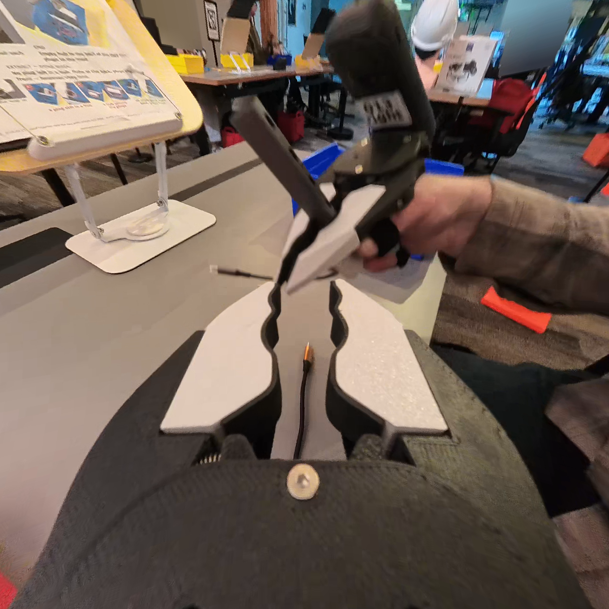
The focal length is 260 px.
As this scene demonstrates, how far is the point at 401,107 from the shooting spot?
186 mm

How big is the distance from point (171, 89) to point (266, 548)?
1.967 ft

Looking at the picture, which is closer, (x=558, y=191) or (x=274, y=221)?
(x=274, y=221)

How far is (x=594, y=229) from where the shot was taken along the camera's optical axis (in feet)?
0.717

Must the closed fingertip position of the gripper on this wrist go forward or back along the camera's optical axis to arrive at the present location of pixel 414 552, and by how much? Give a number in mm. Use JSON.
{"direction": "back", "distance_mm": 102}

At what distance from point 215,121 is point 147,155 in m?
0.839

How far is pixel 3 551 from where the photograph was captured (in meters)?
0.188

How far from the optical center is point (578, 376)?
0.319 metres

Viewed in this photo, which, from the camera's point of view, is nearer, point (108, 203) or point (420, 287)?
point (420, 287)

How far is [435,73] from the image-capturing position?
4.804 ft

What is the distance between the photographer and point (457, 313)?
1.319m

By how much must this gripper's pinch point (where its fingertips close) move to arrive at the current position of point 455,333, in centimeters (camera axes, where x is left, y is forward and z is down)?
(-72.3, 108.6, 15.2)

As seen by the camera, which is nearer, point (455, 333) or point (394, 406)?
point (394, 406)

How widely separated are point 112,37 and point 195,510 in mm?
612

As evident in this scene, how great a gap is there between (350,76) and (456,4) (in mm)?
1807

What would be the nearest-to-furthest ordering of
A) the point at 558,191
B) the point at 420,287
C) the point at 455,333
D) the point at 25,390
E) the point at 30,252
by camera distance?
the point at 25,390 → the point at 420,287 → the point at 30,252 → the point at 455,333 → the point at 558,191

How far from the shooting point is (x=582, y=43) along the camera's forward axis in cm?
383.7

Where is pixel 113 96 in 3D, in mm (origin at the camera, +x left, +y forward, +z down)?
(272, 364, -296)

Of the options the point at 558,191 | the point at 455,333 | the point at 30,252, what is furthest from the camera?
the point at 558,191

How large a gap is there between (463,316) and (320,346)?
127.0cm

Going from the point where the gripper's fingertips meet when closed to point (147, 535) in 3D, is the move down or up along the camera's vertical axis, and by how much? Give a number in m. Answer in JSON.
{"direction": "down", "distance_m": 0.049}

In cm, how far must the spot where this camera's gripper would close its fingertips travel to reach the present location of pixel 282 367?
18.0

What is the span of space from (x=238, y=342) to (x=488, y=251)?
0.865ft

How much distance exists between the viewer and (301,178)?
6.36 inches

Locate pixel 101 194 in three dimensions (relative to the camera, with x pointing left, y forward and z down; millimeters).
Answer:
(470, 593, -254)

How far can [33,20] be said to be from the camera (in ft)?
1.053

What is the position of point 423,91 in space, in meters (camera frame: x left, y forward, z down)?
(-0.088, 0.187, -0.156)
